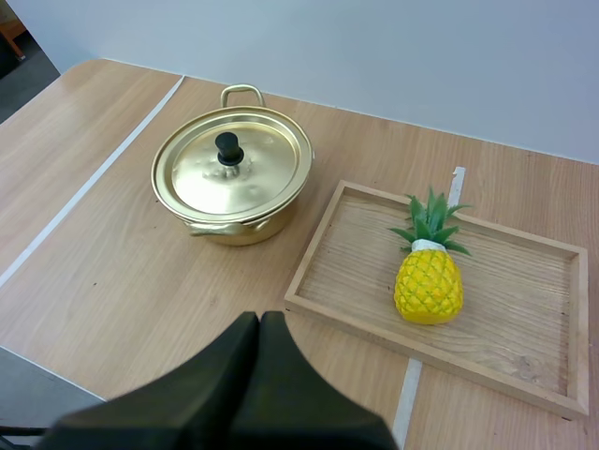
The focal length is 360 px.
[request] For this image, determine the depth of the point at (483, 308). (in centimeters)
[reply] 34.3
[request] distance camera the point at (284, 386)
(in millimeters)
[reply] 69
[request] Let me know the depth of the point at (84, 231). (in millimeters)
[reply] 431
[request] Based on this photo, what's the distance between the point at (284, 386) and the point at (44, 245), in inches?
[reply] 18.3
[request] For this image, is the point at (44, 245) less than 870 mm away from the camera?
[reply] yes
